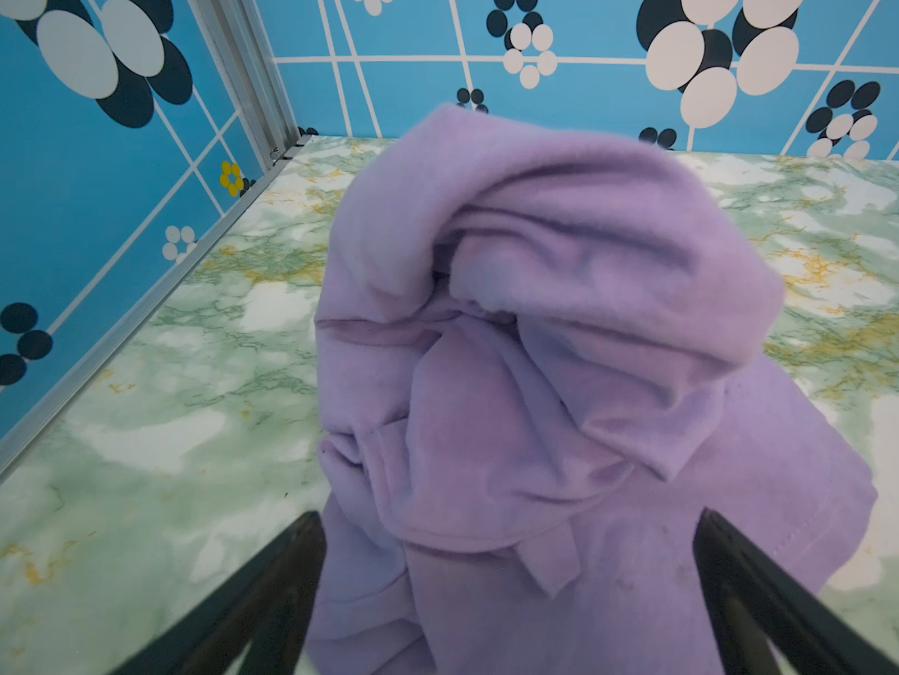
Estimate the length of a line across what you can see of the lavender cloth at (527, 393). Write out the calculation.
Real size ≈ 20.7 cm
Edges: (319, 388), (809, 402)
Apparent size = √((809 - 319)² + (402 - 388)²) = 490 px
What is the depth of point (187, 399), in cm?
19.4
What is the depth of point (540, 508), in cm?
12.1
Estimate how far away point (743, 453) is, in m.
0.141
